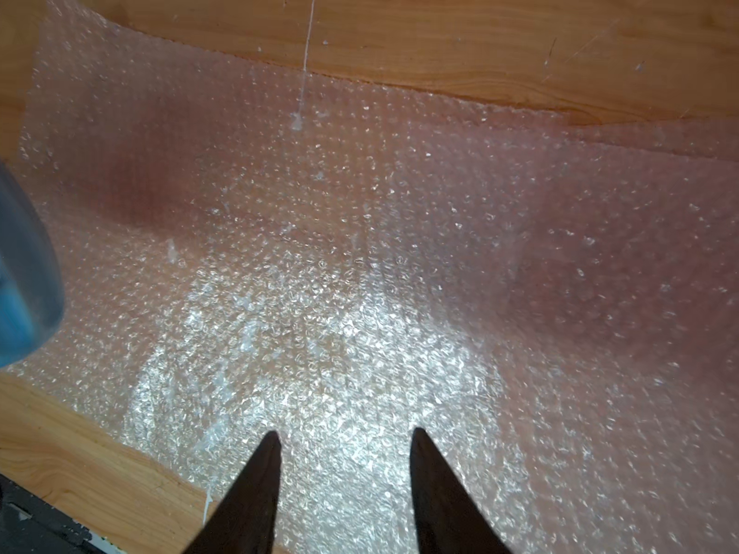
Please estimate the fingertips' distance from the bubble wrap at 345,240. Answer in cm. Roughly is fine. Digits only.
=> 15
